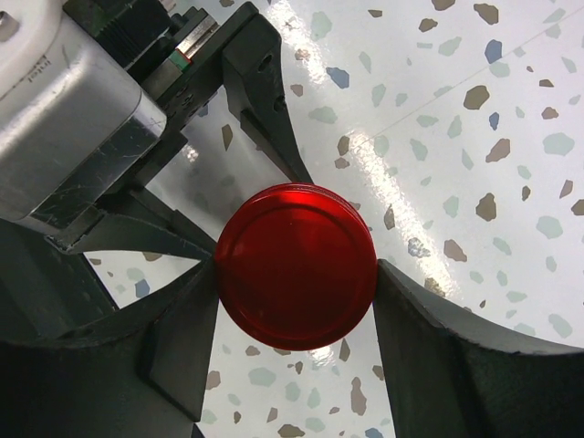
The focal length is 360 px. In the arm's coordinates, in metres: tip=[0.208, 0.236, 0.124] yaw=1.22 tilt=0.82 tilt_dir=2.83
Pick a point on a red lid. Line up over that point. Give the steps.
Red lid: pixel (297, 260)
Where the gripper would land: (295, 267)
Gap right in the picture ≈ 0.001 m
Gap up in the picture ≈ 0.005 m
Picture right, in the arm's axes = (cos(yaw), sin(yaw)) = (cos(1.22), sin(1.22)) = (0.344, 0.939)
Picture up, in the arm's axes = (-sin(yaw), cos(yaw)) = (-0.939, 0.344)
Move = gap right * picture right + gap up * picture up = 0.001 * (0.344, 0.939) + 0.005 * (-0.939, 0.344) = (-0.004, 0.003) m
New position = tip + move = (0.208, 0.236) + (-0.004, 0.003) = (0.204, 0.239) m
Distance to move = sqrt((-0.004)^2 + 0.003^2) = 0.005 m
Already lined up (within 0.02 m)? 0.005 < 0.02, so yes
